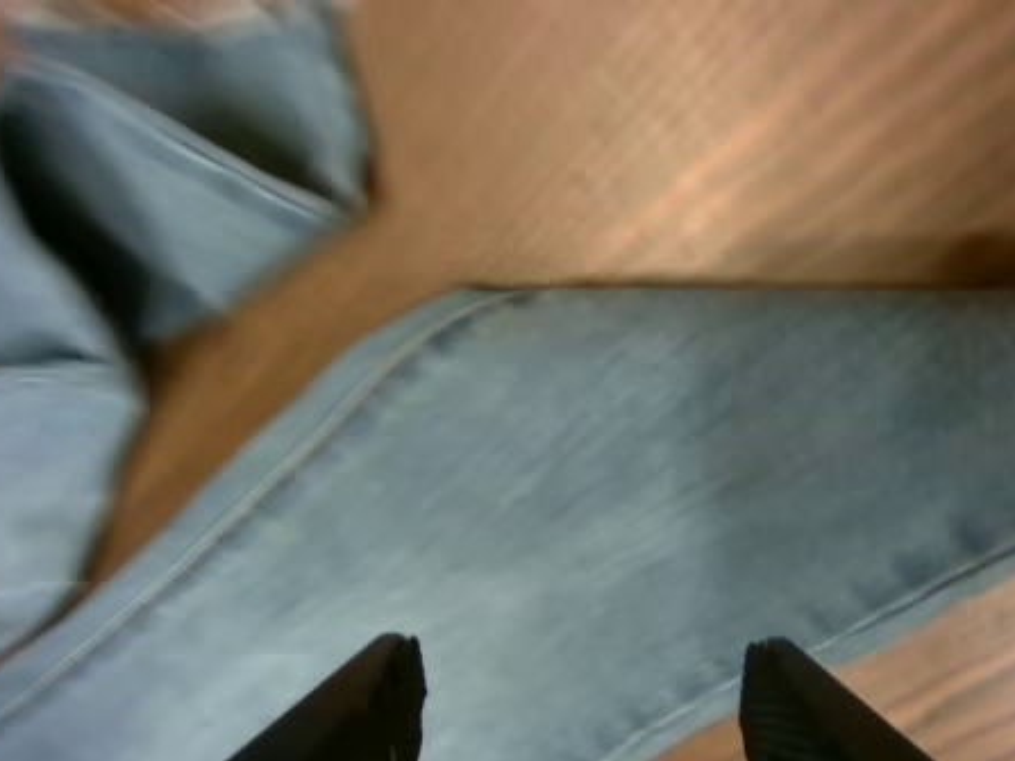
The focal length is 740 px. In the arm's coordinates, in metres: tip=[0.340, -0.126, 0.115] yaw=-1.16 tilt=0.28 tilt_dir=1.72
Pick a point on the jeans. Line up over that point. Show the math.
Jeans: pixel (593, 484)
Where the gripper would land: (700, 380)
Offset right in the picture ≈ -0.031 m
Offset up in the picture ≈ -0.037 m
Picture right, in the arm's axes = (cos(yaw), sin(yaw)) = (cos(-1.16), sin(-1.16)) = (0.399, -0.917)
Picture up, in the arm's axes = (-sin(yaw), cos(yaw)) = (0.917, 0.399)
Move = offset right · picture right + offset up · picture up = -0.031 · (0.399, -0.917) + (-0.037) · (0.917, 0.399) = (-0.046, 0.014) m
Goal = tip + move = (0.340, -0.126) + (-0.046, 0.014) = (0.294, -0.112) m
Distance to move = √((-0.046)² + 0.014²) = 0.048 m
Lined up already (within 0.02 m)? 0.048 ≥ 0.02, so no
